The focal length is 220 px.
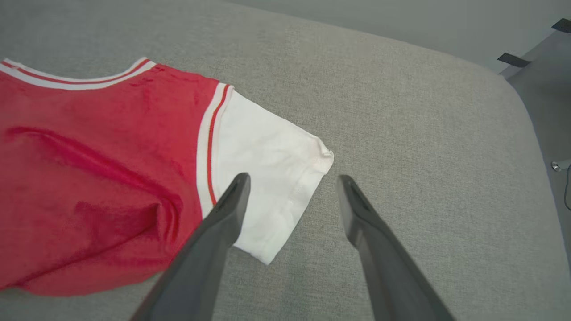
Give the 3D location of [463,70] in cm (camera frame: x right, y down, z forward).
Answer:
(23.9, -11.9, 28.3)

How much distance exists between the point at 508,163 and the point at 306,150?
237 millimetres

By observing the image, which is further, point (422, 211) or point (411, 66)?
point (411, 66)

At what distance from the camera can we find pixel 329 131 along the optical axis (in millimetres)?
217

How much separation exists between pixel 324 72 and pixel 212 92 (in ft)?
0.405

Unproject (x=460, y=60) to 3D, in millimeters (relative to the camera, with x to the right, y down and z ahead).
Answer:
(244, -136, 294)

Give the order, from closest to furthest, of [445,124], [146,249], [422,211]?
1. [146,249]
2. [422,211]
3. [445,124]

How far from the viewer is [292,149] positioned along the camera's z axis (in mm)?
201

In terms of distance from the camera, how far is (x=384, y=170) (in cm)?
21.0

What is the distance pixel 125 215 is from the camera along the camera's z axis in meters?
0.162

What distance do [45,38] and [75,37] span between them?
0.033 m

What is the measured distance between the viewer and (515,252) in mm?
204

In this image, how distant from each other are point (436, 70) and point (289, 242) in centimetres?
27.9

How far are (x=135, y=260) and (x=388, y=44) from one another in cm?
34.9

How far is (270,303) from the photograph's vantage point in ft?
0.533

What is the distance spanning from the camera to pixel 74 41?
0.223 m

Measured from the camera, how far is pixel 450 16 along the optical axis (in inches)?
14.66

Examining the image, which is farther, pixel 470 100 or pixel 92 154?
pixel 470 100

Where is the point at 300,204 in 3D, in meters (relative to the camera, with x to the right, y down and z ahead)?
(0.014, 0.039, 0.188)

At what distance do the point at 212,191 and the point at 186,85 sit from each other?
0.109 metres

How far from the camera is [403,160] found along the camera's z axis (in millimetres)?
217

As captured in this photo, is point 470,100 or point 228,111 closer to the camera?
point 228,111

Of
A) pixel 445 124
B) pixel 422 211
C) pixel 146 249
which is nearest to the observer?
pixel 146 249
